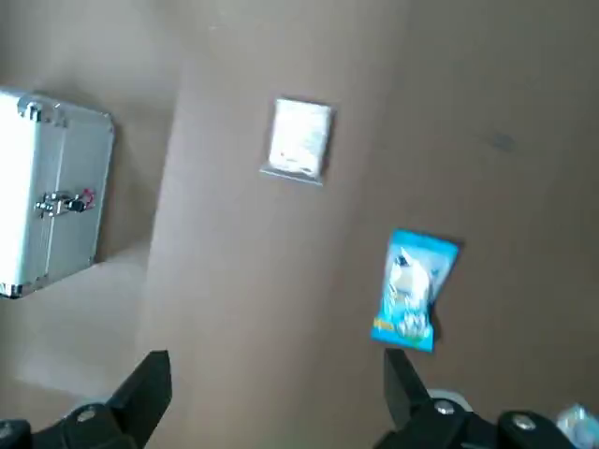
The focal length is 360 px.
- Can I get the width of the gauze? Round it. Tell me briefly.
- 9 cm, roughly.
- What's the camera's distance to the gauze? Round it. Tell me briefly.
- Looks like 52 cm.
